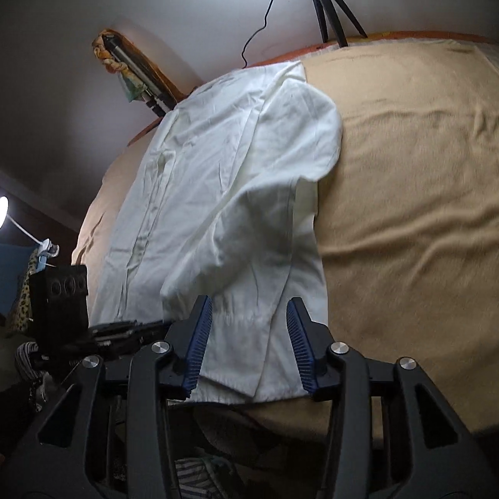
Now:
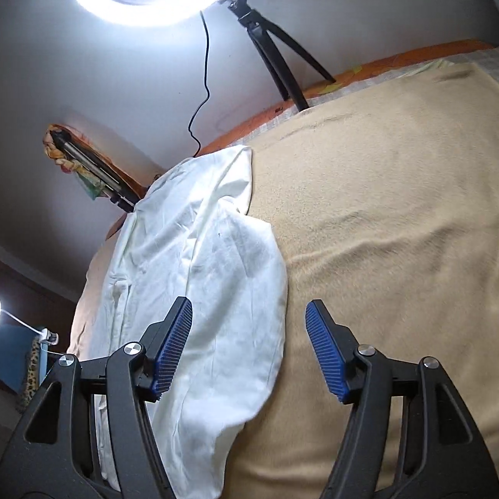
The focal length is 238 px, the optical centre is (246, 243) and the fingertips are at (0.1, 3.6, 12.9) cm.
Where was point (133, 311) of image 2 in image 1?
[181, 173]
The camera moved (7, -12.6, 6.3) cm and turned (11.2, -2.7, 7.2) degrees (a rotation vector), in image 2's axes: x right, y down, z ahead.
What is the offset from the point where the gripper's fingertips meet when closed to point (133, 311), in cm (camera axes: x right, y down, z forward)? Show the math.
Same point in image 1: (181, 173)
Lens distortion: too large to triangulate
Depth by eye ≈ 30.6 cm
Right of the camera ≈ -16.4 cm
Down from the camera ≈ 9.9 cm
From the fingertips = (right, down, depth) - fingertips = (-16.4, 9.9, 30.6) - (0.1, 3.6, 12.9) = (-16.5, 6.3, 17.7) cm
Is that point where the fingertips would close? no
